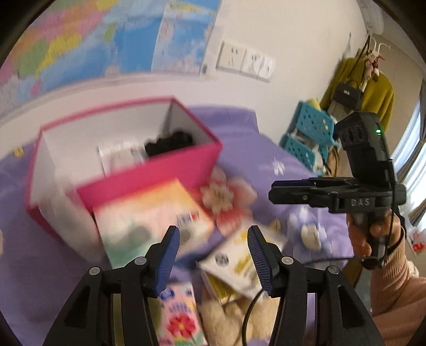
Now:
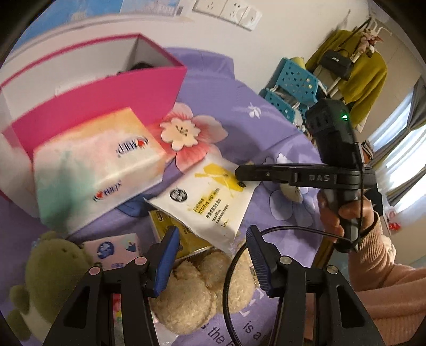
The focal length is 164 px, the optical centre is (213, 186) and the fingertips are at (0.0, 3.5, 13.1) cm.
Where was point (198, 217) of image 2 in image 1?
[238, 276]
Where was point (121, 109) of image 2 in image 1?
[171, 182]
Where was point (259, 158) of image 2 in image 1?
[284, 215]
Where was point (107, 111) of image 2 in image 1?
[158, 181]
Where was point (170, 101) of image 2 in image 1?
[208, 170]
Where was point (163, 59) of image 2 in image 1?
[199, 131]
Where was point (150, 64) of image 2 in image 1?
[187, 131]
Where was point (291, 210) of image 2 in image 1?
[310, 259]
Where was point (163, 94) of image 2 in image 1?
[204, 167]
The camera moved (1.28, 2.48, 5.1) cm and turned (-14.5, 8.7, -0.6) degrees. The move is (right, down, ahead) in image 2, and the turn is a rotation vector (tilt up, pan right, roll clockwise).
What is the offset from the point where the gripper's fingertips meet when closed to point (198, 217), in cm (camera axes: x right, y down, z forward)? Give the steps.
Same point in image 1: (238, 276)
Lens distortion: too large to triangulate
Depth ≈ 13.6 cm
Right of the camera = (x − centre x) × depth ÷ focal length = (198 − 213) × 13.6 ÷ 164 = -1.2 cm
Down from the camera = (y − centre y) × depth ÷ focal length = (217 − 186) × 13.6 ÷ 164 = 2.6 cm
Offset = (right, down, depth) − fingertips = (-1.2, 2.6, 13.6) − (0.0, 3.5, 13.1) = (-1.2, -0.9, 0.5) cm
Is that point where the fingertips would close? maybe
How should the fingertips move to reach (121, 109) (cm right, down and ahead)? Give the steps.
Same point in image 1: (171, 182)
Lens distortion: too large to triangulate
Depth ≈ 14.6 cm
Right of the camera ≈ -10.1 cm
Down from the camera ≈ -8.4 cm
Offset = (right, down, depth) − fingertips = (-10.1, -8.4, 14.6) − (0.0, 3.5, 13.1) = (-10.1, -11.9, 1.5) cm
Is that point where the fingertips would close? no
